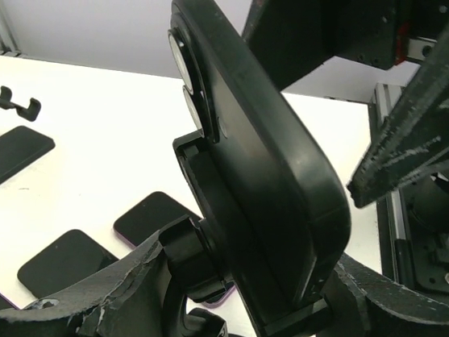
Going 600 millimeters along the direction the fingers point: short of the stand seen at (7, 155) still?
Answer:
no
How much do the fingers need to go left or right to get in line with the black phone?
Answer:
right: 5 millimeters
Which direction and how far sideways to align the fingertips with the stand?
Answer:
left: 304 millimeters
